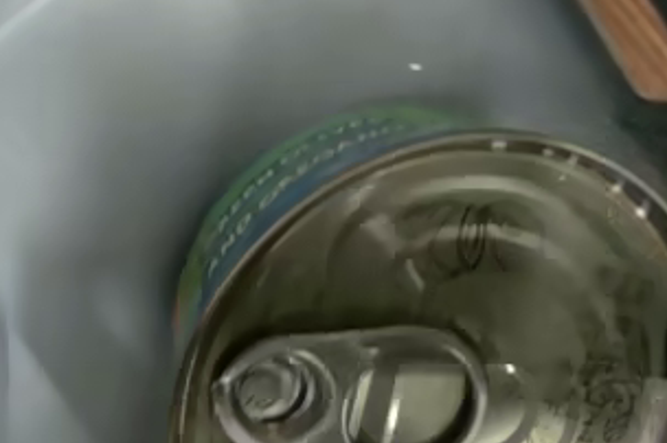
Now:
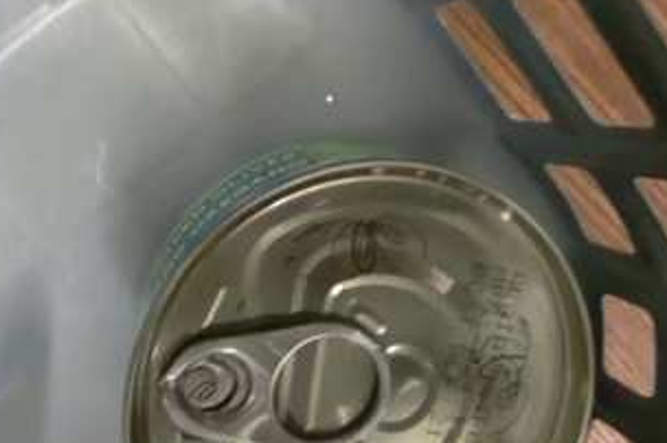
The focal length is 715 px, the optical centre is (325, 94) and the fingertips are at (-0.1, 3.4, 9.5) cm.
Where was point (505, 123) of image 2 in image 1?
[631, 102]
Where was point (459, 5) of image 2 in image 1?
out of view
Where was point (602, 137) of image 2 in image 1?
out of view
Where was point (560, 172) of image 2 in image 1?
out of view
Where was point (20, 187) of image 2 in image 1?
[48, 160]
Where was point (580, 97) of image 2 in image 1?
out of view
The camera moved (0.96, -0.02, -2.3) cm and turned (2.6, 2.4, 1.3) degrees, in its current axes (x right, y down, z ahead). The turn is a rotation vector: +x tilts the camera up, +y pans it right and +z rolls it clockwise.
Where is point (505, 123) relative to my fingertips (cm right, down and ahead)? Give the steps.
Same point in image 1: (631, 102)
Lens distortion: small
With the camera's turn undone = (631, 102) rotated by (-2.6, -2.4, -1.3) degrees = (597, 128)
Parallax in x = 597 - 505 = 92 px
Pixels from centre = 597 - 325 = 272 px
Depth = (focal length × move right - pixels from centre × move ahead) / parallax = (715 × 0.96 - 272 × (-2.3)) / 92 = (686.4 - (-625.6)) / 92 = 1312 / 92 = 14.3 cm
Right of the camera = (x - centre x) × depth / focal length = (505 - 325) × 14.3 / 715 = 3.6 cm
Down from the camera = (y - centre y) × depth / focal length = (123 - 94) × 14.3 / 715 = 0.6 cm
Offset = (right, down, depth) - fingertips = (3.6, 0.6, 14.3) - (-0.1, 3.4, 9.5) = (3.7, -2.8, 4.8) cm
Between the fingers? no
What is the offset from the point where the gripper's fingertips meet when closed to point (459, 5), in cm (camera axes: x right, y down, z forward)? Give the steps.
Same point in image 1: out of view, so can't triangulate
Depth by eye ≈ 12.4 cm
Right of the camera = (x - centre x) × depth / focal length = (459 - 325) × 12.4 / 715 = 2.3 cm
Down from the camera = (y - centre y) × depth / focal length = (5 - 94) × 12.4 / 715 = -1.5 cm
Offset = (right, down, depth) - fingertips = (2.3, -1.5, 12.4) - (-0.1, 3.4, 9.5) = (2.4, -4.9, 2.9) cm
Between the fingers? no
